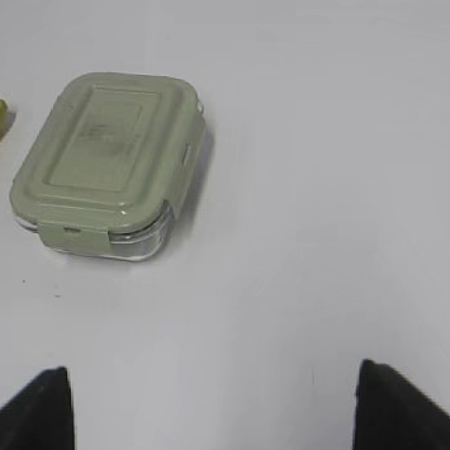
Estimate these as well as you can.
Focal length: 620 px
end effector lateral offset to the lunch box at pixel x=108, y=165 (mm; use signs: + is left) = +61
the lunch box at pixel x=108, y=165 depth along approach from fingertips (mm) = 292
